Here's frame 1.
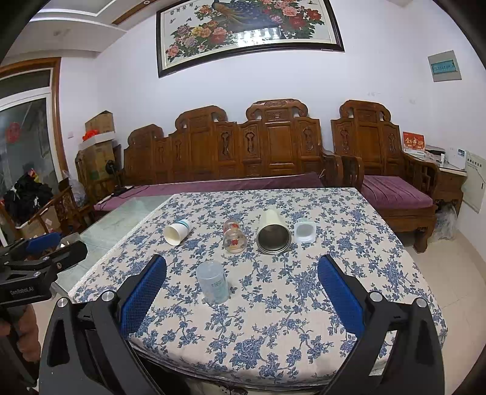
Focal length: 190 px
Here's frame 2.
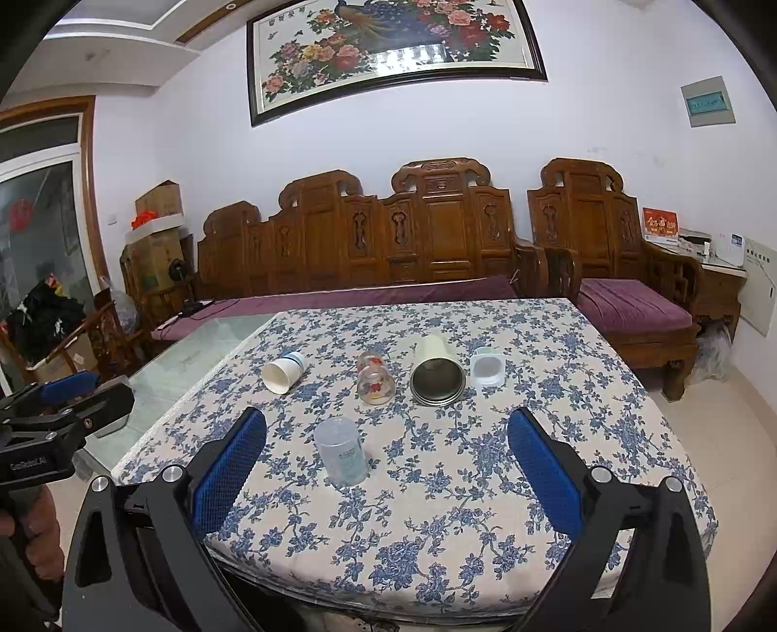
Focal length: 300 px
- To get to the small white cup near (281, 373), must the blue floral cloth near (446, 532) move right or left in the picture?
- left
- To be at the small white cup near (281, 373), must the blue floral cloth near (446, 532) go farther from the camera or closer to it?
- farther
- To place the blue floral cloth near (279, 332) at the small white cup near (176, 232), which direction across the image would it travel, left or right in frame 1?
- left
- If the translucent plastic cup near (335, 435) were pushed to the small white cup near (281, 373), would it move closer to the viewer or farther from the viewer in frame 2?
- farther
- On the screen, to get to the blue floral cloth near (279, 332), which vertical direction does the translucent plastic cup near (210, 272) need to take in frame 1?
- down
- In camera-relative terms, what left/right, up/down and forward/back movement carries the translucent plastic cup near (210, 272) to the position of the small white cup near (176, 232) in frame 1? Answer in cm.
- 14.3 centimetres to the left, 4.4 centimetres up and 21.3 centimetres forward
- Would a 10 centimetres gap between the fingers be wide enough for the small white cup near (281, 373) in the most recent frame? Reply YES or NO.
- YES
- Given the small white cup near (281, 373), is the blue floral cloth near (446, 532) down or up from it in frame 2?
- down
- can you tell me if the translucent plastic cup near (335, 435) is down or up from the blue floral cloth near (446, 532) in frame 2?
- up
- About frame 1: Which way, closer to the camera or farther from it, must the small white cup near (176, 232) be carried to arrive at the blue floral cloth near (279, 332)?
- closer
